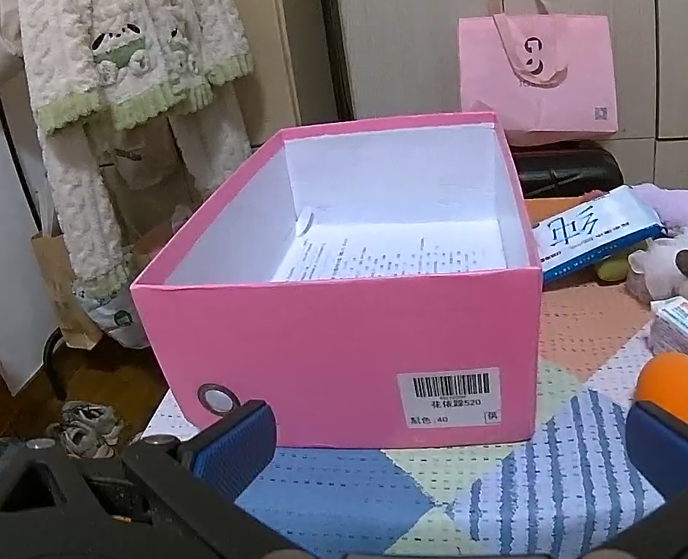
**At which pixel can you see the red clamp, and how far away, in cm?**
Not in this picture

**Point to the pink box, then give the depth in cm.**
(337, 339), 25 centimetres

